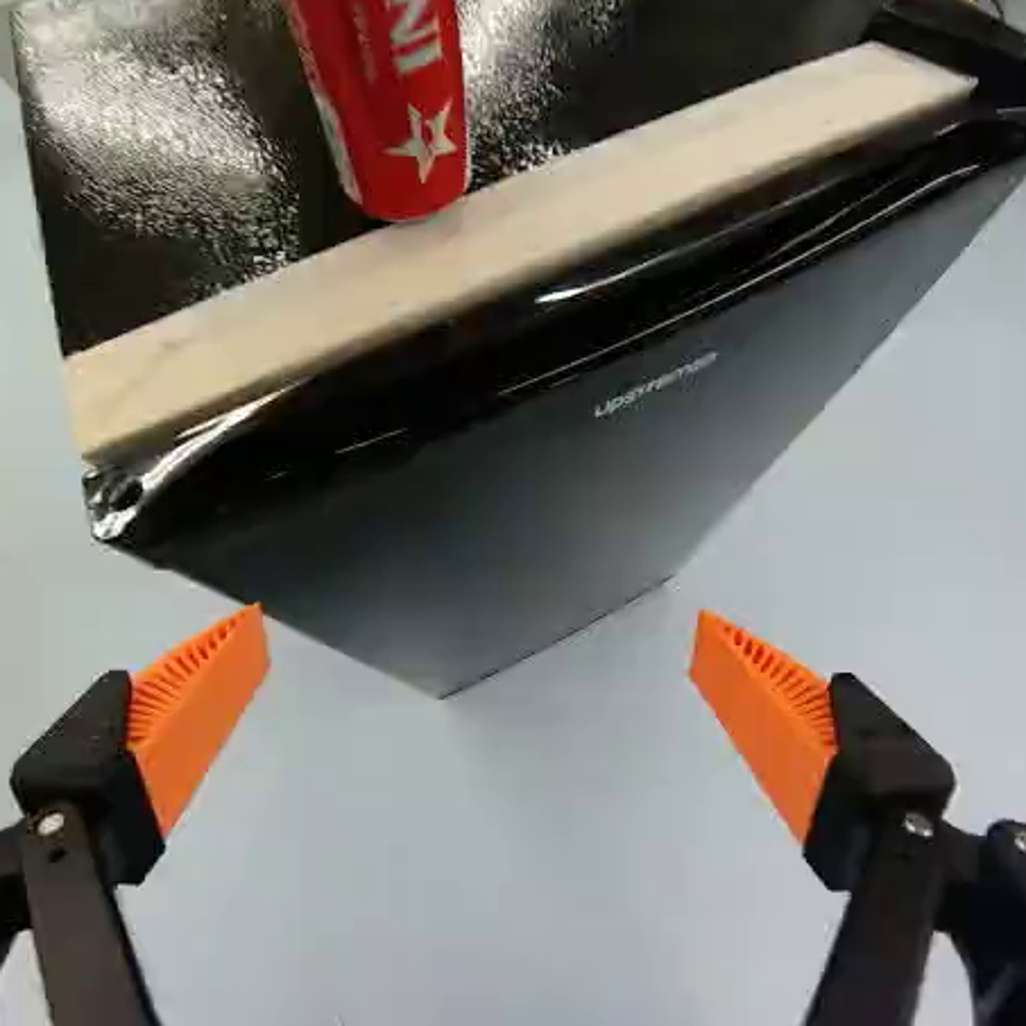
Depth comparison between the pale wooden strip and the fridge: which is farther?
[a] the pale wooden strip
[b] the fridge
-> b
need distance the fridge to the pale wooden strip
[a] 0.232 metres
[b] 0.156 metres
[c] 0.105 metres
-> c
Depth reading at the red can?
[a] 0.871 metres
[b] 1.849 metres
[c] 0.193 metres
[d] 0.410 metres
-> c
What is the maximum extent of the pale wooden strip?
[a] 0.185 metres
[b] 0.425 metres
[c] 0.281 metres
-> b
